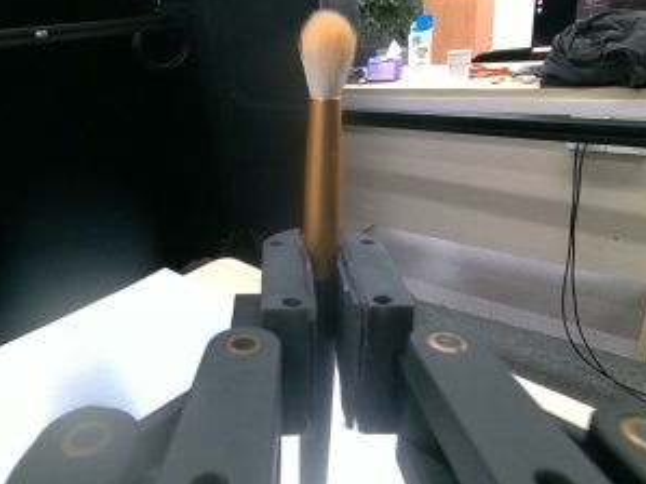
### Tell me the distance between the camera and point 277,20.
(A) 1.29 metres (B) 2.49 metres
(A) 1.29 metres

### Tell me the distance between the camera and point 271,14.
(A) 1.29 metres (B) 0.79 metres
(A) 1.29 metres

### Tell me the distance between the camera and point 55,152.
(A) 5.29 metres (B) 3.16 metres (C) 1.13 metres (D) 1.89 metres
(C) 1.13 metres

### Tell me the distance between the camera and point 189,156.
(A) 1.46 metres (B) 6.85 metres (C) 3.17 metres
(A) 1.46 metres

### Tell me the distance between the camera and point 595,364.
(A) 11.17 metres (B) 2.86 metres (C) 1.44 metres (D) 5.65 metres
(C) 1.44 metres

